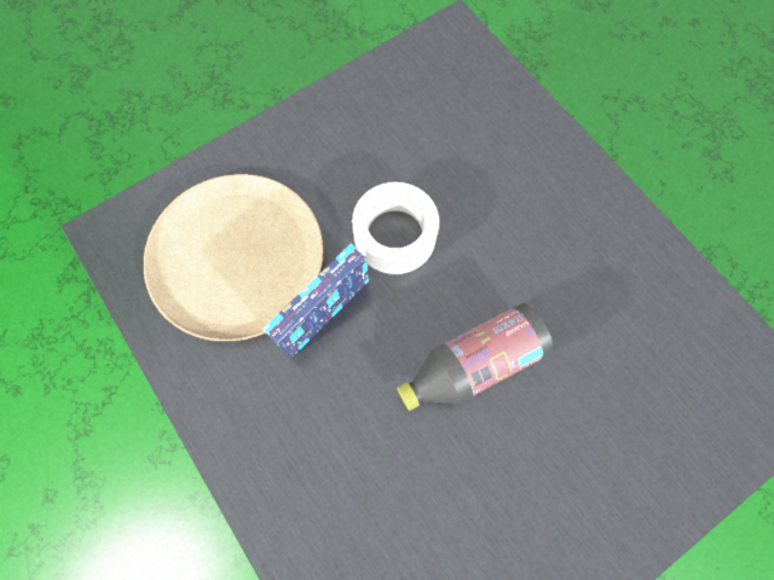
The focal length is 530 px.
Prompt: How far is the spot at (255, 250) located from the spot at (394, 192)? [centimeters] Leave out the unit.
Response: 20.1

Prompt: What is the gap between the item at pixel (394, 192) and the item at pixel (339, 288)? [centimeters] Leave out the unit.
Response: 1.7

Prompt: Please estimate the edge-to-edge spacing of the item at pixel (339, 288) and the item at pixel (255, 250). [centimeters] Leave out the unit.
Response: 1.0

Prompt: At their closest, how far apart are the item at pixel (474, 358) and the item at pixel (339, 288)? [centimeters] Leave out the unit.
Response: 12.5

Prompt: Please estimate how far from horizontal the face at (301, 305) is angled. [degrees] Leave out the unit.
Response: 0

